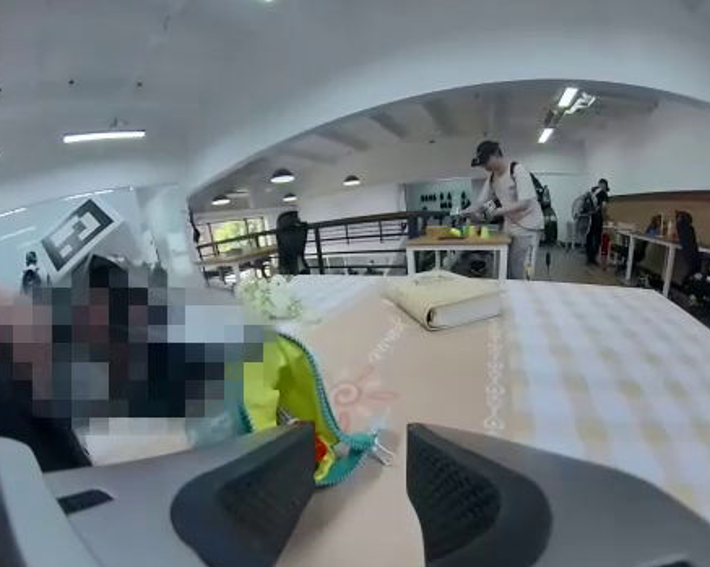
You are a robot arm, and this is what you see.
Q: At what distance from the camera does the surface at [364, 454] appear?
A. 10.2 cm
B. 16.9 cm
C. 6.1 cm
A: B. 16.9 cm
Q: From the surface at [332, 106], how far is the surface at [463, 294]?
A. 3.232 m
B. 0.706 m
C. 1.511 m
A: A. 3.232 m
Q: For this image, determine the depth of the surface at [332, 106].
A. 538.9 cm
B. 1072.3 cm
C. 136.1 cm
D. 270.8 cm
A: D. 270.8 cm
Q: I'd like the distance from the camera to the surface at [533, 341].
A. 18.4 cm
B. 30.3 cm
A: B. 30.3 cm
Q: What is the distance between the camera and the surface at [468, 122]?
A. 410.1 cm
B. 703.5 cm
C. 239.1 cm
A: A. 410.1 cm
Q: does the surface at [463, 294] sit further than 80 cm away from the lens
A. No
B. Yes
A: A. No
